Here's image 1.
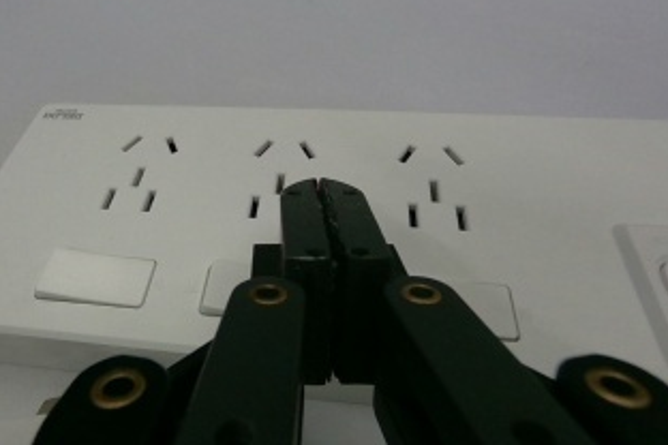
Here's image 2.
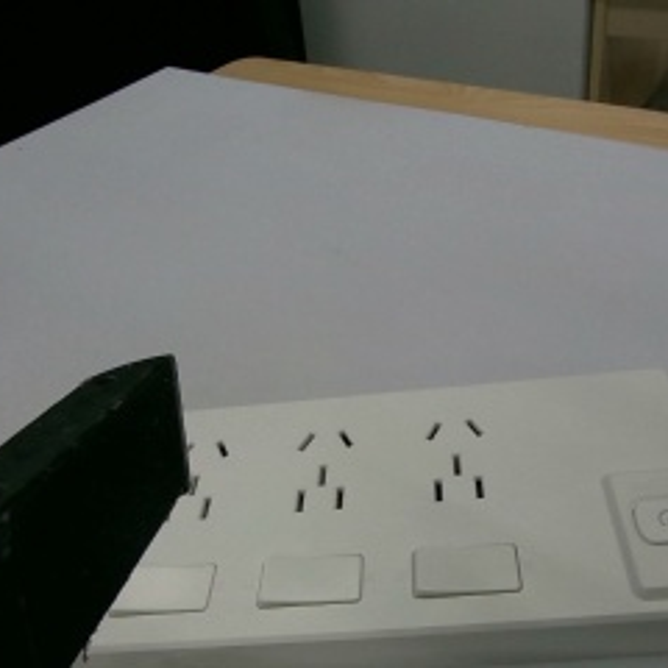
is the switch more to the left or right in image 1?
left
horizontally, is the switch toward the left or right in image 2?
right
